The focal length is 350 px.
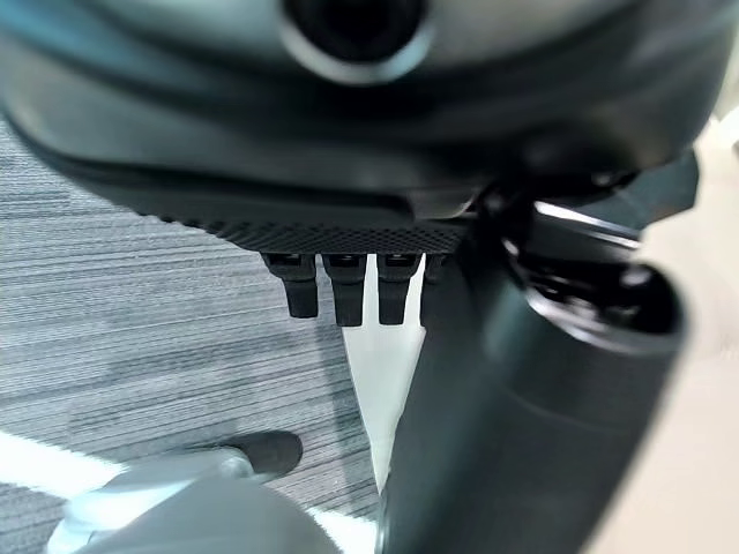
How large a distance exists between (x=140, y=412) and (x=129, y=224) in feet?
1.008

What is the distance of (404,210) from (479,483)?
60 millimetres

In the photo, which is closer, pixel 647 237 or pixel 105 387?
pixel 647 237

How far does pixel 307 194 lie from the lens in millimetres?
62

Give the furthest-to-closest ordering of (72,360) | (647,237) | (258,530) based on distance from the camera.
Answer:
(72,360), (647,237), (258,530)

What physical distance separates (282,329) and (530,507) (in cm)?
57.0

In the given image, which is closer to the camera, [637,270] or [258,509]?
[637,270]

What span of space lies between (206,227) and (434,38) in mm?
58

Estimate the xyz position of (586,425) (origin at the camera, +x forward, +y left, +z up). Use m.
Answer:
(0.062, -0.035, -0.024)

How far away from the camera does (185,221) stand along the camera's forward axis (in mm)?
72

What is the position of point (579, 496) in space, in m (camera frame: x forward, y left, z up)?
(0.071, -0.039, -0.042)

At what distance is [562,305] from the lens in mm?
61

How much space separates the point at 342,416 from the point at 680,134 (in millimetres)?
604

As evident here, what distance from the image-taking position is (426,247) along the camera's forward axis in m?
0.090

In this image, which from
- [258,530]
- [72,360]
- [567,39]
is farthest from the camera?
[72,360]

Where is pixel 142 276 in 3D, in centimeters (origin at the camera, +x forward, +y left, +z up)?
(57.3, 39.9, 2.3)

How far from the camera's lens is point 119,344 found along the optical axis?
0.543 meters

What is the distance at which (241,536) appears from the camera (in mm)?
121

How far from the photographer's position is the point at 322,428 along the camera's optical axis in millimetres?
584

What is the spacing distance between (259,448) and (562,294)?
56.1 centimetres

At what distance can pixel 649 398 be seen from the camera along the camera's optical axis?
6.0 cm

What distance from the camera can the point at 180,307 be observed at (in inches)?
22.64

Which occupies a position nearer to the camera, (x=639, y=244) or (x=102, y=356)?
(x=639, y=244)
